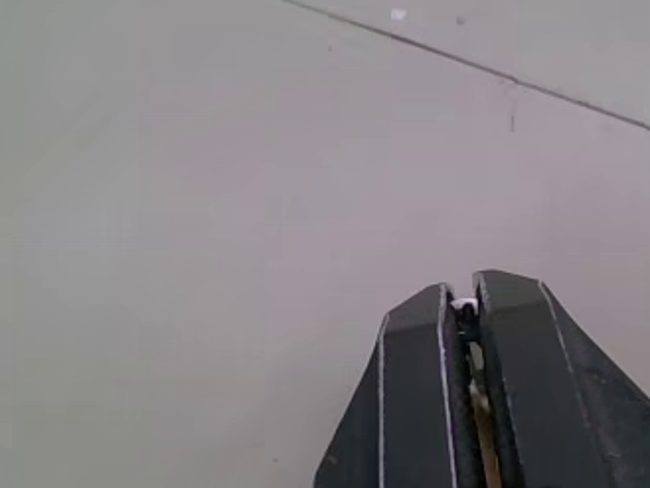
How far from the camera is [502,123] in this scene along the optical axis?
187 millimetres

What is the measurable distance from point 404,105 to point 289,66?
36mm

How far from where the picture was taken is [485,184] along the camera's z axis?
0.572ft

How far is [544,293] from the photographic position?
3.32 inches

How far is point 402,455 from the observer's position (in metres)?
0.066

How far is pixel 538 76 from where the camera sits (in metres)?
0.196

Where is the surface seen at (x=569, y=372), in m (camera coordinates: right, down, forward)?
(0.022, 0.012, 0.069)

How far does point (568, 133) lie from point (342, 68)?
0.063m

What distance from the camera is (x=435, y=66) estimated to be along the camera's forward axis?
0.204 m

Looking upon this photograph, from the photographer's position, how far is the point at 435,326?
7.8 cm

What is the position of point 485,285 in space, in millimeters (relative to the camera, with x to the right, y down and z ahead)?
(19, 5, 91)

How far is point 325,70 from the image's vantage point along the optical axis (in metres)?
0.209

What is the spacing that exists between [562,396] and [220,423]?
0.294 feet

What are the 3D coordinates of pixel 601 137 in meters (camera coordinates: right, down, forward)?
(0.065, -0.025, 0.179)

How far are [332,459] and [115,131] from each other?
153 mm

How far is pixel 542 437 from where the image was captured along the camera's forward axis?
0.063 metres
